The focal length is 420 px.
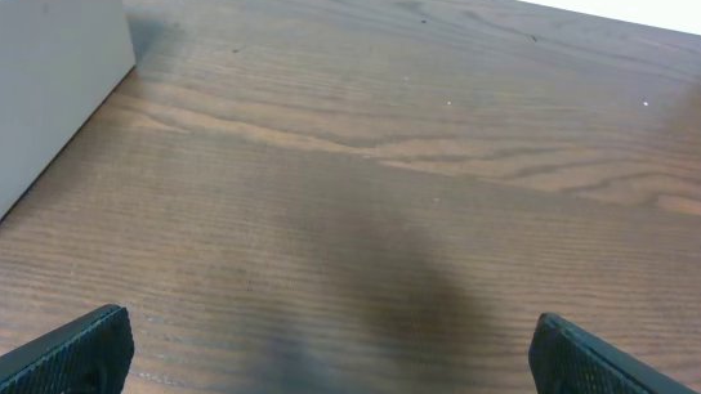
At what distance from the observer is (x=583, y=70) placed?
1.520ft

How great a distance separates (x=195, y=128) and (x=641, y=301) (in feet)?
1.048

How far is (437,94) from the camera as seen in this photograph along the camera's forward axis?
38.1 cm

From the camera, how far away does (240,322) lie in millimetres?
215

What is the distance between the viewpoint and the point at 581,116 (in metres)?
0.403

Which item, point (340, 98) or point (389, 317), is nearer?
point (389, 317)

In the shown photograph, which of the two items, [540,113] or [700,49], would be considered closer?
[540,113]

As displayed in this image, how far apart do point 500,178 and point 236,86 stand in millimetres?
220

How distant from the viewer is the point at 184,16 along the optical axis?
38.8 cm

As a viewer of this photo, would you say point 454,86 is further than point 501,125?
Yes

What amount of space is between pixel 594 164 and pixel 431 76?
6.25 inches

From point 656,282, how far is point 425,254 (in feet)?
0.520

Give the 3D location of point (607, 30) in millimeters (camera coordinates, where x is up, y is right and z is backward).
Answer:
(212, 326, -545)

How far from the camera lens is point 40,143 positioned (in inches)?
9.36

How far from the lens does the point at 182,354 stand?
199mm

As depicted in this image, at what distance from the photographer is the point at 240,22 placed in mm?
400

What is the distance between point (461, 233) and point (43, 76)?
0.272 metres

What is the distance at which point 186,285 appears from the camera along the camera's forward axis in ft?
0.726

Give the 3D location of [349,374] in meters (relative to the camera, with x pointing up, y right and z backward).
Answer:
(-0.088, -0.001, -0.210)

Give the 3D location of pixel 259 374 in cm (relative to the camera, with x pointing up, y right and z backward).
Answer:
(-8.6, -4.4, -20.1)

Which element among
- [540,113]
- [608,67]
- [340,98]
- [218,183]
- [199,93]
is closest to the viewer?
[218,183]

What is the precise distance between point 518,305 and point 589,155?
0.181 metres

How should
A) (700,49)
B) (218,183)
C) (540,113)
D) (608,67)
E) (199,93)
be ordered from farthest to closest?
(700,49) → (608,67) → (540,113) → (199,93) → (218,183)
